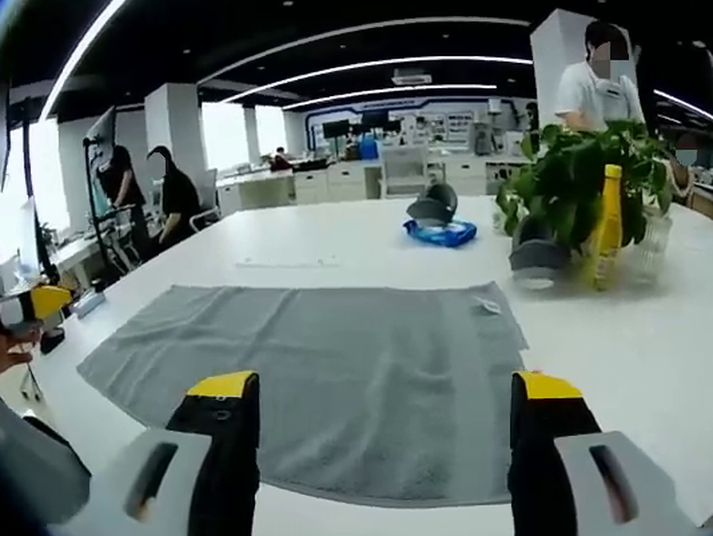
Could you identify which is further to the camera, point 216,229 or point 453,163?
point 453,163

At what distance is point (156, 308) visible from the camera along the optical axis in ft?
1.634

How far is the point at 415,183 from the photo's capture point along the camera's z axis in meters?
2.648

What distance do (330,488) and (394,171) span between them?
2.778m

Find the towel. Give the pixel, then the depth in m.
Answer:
(335, 374), 0.311 m

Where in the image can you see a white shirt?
(597,86)

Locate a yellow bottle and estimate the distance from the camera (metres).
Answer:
(608, 222), 0.301 metres

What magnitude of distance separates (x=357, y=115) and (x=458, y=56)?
2.751 metres

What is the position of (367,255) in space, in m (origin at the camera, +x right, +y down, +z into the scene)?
(0.025, -0.026, 0.618)

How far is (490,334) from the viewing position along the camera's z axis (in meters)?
0.331

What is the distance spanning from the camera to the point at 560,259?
36.4 centimetres

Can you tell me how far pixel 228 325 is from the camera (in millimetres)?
423

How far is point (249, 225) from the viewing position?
1.026 metres

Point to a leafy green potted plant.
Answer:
(577, 185)

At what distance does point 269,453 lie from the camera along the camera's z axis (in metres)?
0.217

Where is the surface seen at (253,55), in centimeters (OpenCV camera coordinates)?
(-178.7, -343.0, 344.2)

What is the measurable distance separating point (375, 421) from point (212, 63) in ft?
17.400

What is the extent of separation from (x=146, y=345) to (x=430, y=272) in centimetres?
53.7

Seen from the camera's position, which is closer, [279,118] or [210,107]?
[210,107]

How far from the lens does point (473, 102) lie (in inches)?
205.69

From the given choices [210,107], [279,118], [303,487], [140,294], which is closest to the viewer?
[303,487]
